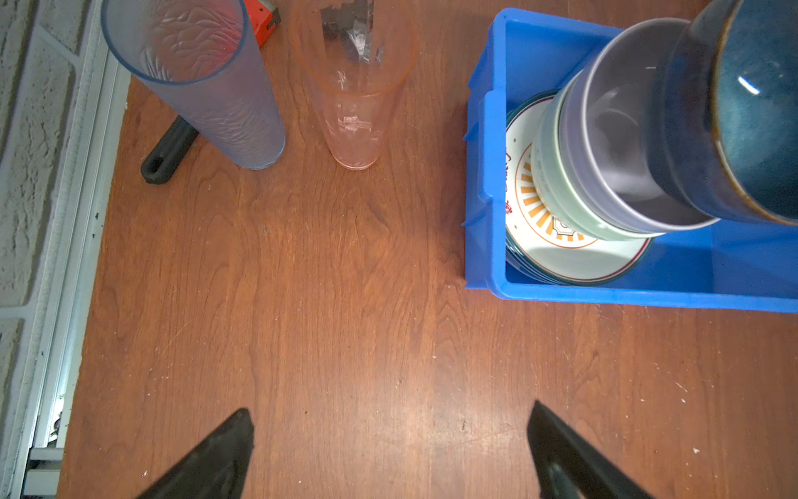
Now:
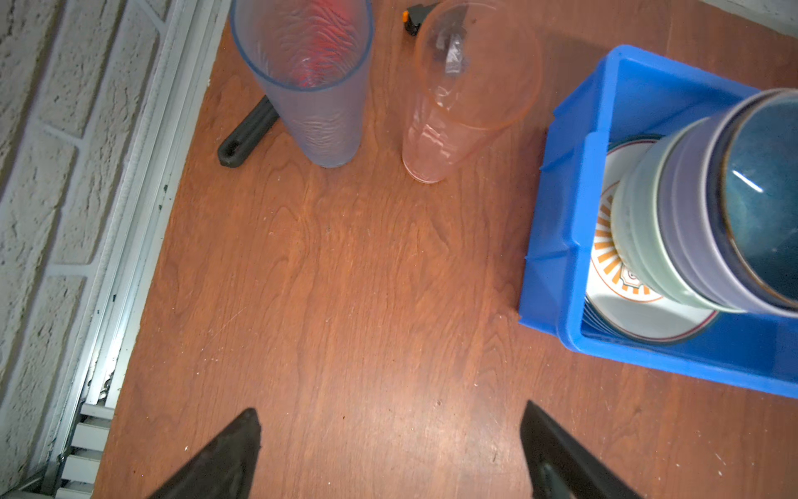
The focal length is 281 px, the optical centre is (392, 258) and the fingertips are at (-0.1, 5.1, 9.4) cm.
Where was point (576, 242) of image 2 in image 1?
[490, 195]
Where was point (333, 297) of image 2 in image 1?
[279, 295]
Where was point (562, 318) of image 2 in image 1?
[489, 269]
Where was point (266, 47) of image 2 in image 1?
[159, 55]
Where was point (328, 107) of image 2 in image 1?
[222, 99]
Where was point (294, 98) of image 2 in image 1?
[184, 94]
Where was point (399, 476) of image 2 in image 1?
[371, 462]
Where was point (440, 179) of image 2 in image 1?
[369, 163]
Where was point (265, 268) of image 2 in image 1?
[206, 277]
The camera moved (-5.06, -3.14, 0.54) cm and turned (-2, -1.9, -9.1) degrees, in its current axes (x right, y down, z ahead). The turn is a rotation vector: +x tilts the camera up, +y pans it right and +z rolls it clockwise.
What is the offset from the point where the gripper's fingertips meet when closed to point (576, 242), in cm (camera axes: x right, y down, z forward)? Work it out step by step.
In image 1: (490, 195)
Lens distortion: small
Without the rotation = (490, 195) rotated by (2, 1.9, 9.1) degrees = (511, 201)
Disparity in x = 511 − 576 = -65 px
Pixels from centre = 511 − 392 = 119 px
Depth = (focal length × move right − pixels from centre × move ahead) / disparity = (281 × (-5.06) − 119 × 0.54) / (-65) = (-1421.86 − 64.26) / (-65) = -1486.12 / (-65) = 22.9 cm
Right of the camera = (x − centre x) × depth / focal length = (576 − 392) × 22.9 / 281 = 15.0 cm
Down from the camera = (y − centre y) × depth / focal length = (242 − 258) × 22.9 / 281 = -1.3 cm
Offset = (right, down, depth) − fingertips = (15.0, -1.3, 22.9) − (-0.1, 5.1, 9.4) = (15.1, -6.4, 13.5) cm
Would closing now pinch that exact spot? no
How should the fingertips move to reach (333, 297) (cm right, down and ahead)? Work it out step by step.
In image 1: (279, 295)
Lens distortion: small
Without the rotation = (279, 295) rotated by (2, 1.9, 9.1) degrees = (286, 267)
Disparity in x = 286 − 333 = -47 px
Pixels from centre = 286 − 392 = -106 px
Depth = (focal length × move right − pixels from centre × move ahead) / disparity = (281 × (-5.06) − (-106) × 0.54) / (-47) = (-1421.86 − (-57.24)) / (-47) = -1364.62 / (-47) = 29.0 cm
Right of the camera ≈ -6.1 cm
Down from the camera ≈ 3.8 cm
Offset = (right, down, depth) − fingertips = (-6.1, 3.8, 29.0) − (-0.1, 5.1, 9.4) = (-6.0, -1.3, 19.6) cm
Would closing now pinch that exact spot? no
